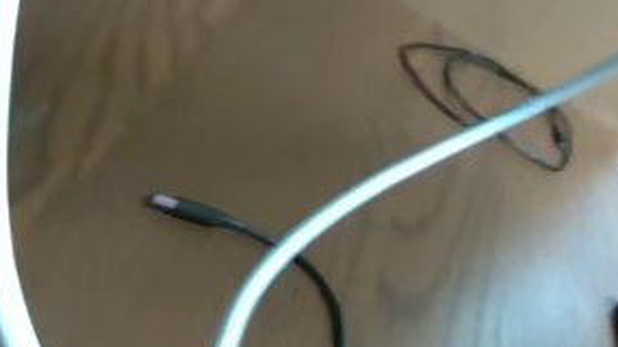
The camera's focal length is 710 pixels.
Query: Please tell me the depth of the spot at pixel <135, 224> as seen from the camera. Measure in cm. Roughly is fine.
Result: roughly 39 cm
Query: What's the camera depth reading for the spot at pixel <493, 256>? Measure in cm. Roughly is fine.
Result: roughly 52 cm
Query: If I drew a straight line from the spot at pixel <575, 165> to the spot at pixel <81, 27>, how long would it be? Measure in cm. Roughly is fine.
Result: roughly 49 cm
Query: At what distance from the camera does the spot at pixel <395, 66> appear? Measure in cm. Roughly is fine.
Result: roughly 69 cm
